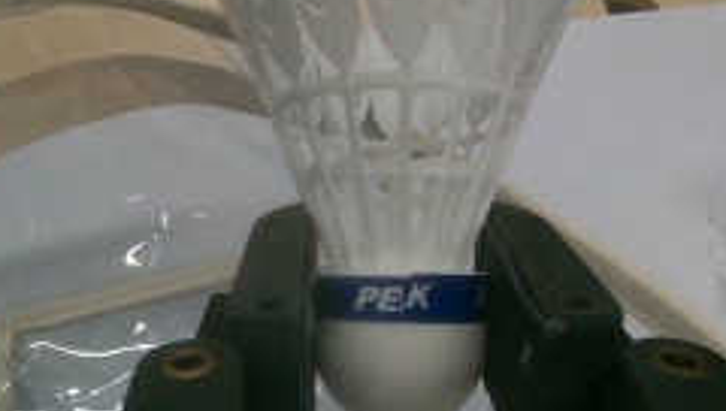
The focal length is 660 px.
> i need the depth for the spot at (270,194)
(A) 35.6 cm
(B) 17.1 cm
(A)
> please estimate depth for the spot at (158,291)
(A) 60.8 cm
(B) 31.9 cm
(B)
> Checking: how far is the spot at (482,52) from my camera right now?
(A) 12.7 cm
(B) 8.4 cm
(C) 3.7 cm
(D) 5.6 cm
(B)
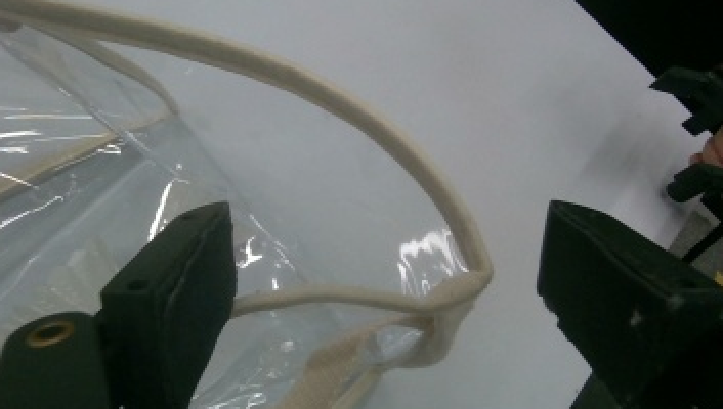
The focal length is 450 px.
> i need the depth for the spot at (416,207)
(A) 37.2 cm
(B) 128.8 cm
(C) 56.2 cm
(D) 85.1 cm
(A)
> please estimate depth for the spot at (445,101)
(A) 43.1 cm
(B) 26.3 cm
(A)
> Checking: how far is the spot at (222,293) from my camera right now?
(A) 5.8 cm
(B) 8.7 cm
(B)
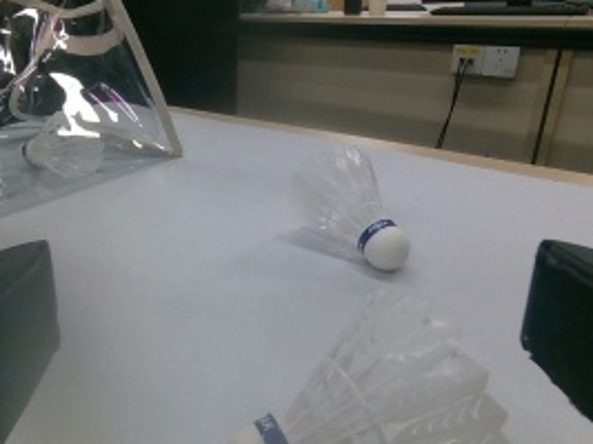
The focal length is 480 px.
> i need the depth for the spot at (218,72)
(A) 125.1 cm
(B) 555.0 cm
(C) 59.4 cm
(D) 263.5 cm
(A)
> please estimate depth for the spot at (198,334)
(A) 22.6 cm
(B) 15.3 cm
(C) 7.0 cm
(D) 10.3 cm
(A)
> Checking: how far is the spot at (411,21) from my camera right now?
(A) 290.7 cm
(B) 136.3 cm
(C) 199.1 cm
(B)
